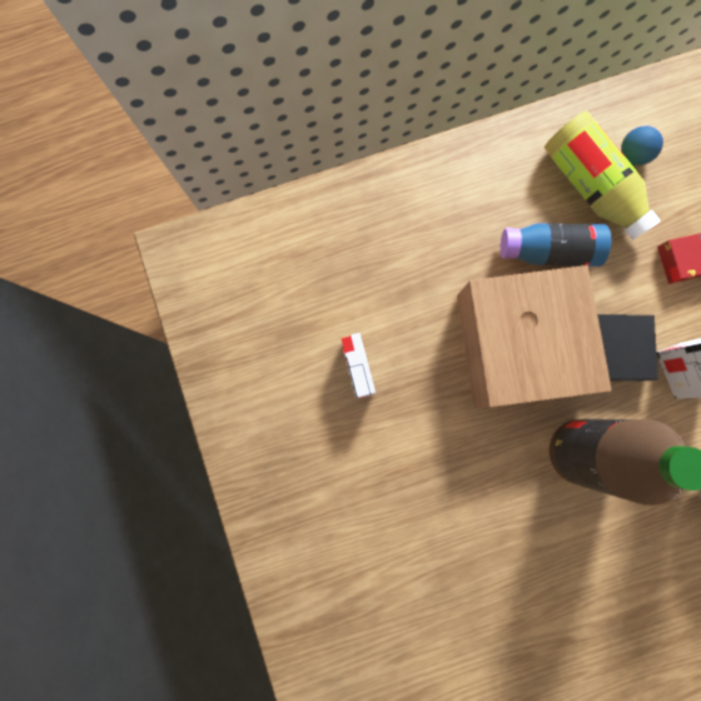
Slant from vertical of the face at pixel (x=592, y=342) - 90 deg
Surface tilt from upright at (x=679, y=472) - 89 deg
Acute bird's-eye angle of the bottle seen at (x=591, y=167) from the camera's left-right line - 55 deg
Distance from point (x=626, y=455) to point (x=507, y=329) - 14.9 cm
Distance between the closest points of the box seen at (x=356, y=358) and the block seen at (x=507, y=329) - 10.1 cm
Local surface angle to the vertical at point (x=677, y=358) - 0 deg
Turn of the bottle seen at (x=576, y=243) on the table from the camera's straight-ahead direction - 88 deg
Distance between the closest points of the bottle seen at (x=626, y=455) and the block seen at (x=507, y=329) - 2.4 cm
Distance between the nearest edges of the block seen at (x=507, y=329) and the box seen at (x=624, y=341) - 0.7 cm
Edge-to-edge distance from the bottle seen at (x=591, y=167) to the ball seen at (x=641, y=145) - 1.3 cm
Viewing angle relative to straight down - 7 deg
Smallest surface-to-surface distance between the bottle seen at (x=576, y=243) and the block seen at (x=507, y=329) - 1.2 cm
